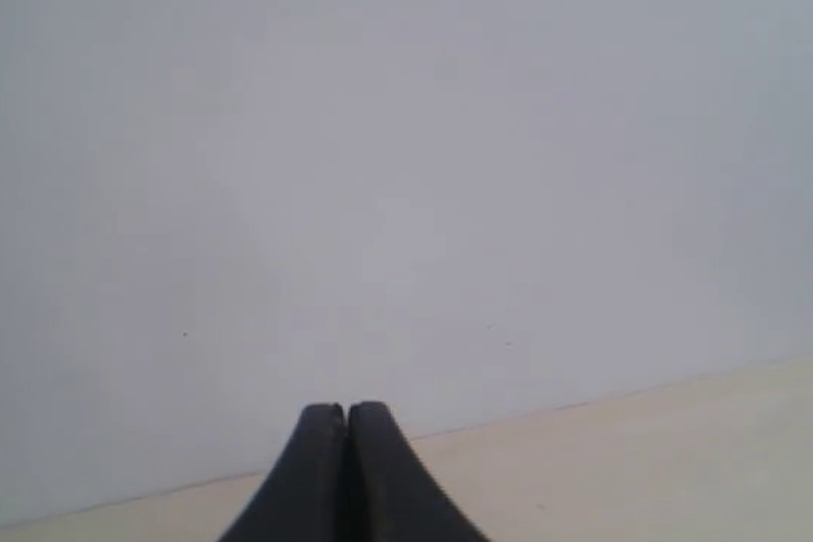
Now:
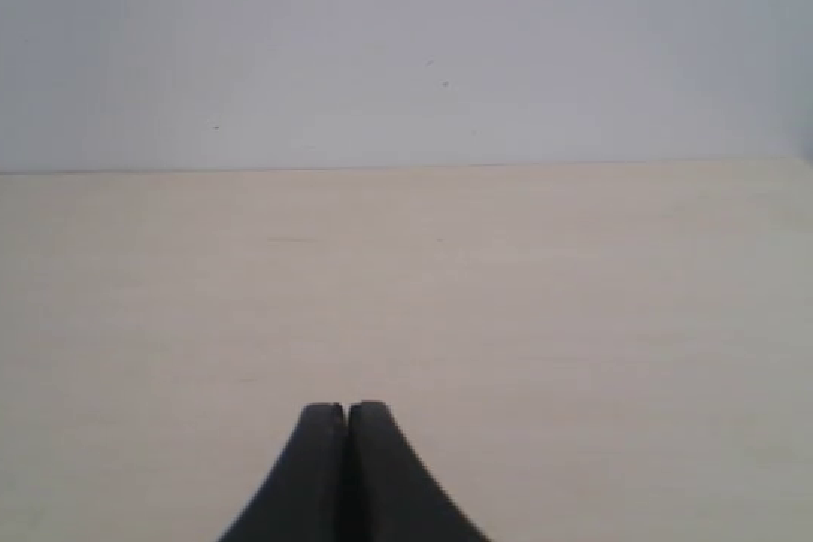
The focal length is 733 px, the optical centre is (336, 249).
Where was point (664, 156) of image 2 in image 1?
[744, 364]
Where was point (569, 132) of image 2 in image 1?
[641, 362]
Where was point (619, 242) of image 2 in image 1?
[723, 477]
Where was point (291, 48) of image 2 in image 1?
[363, 343]
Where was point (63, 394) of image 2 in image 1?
out of view
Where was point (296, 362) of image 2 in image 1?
out of view
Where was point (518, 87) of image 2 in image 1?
[579, 332]
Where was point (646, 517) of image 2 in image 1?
out of view
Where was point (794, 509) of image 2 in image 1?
out of view
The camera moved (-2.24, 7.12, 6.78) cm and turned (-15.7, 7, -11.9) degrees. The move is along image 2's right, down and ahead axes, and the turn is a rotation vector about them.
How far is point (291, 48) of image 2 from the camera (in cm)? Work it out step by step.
Same point in image 1: (363, 343)
Lens distortion: small
Without the rotation = (363, 343) rotated by (15.7, -7, 11.9) degrees = (274, 136)
Shift in y = 136 − 48 = 88 px
Pixels from centre = 136 − 249 = -113 px
Depth = (focal length × move down − pixels from centre × move ahead) ÷ shift = (733 × 7.12 − (-113) × 6.78) ÷ 88 = (5218.96 − (-766.14)) ÷ 88 = 5985.1 ÷ 88 = 68.0 cm
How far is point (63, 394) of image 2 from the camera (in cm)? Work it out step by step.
Same point in image 1: out of view, so can't triangulate
Estimated depth ≈ 46.0 cm
